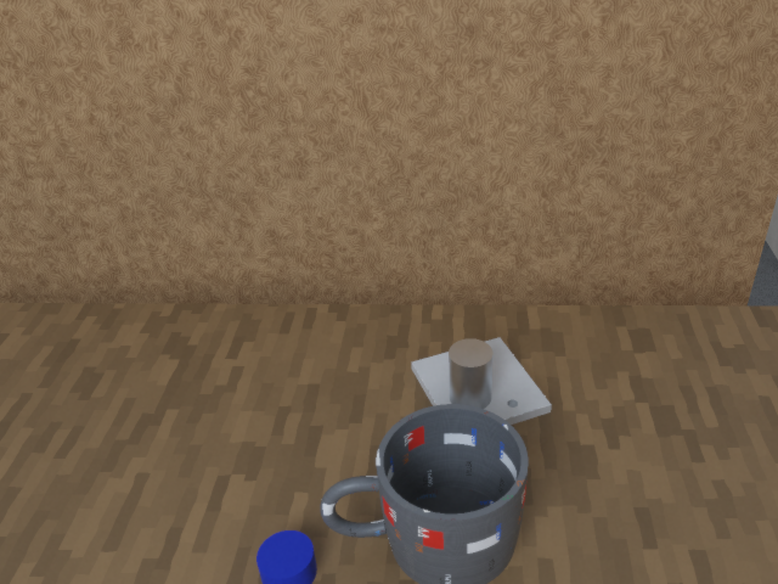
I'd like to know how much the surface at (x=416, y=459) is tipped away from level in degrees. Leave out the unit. 87
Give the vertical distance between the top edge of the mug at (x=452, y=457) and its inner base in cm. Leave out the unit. 7.8
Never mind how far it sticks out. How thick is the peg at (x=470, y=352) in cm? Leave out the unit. 3.6
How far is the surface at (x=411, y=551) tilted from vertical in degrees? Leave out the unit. 3
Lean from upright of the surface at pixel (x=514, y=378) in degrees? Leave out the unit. 90
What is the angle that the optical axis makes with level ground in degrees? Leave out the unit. 35
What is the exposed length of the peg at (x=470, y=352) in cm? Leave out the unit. 4.9
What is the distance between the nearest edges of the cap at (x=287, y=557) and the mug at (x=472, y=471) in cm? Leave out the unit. 1.6
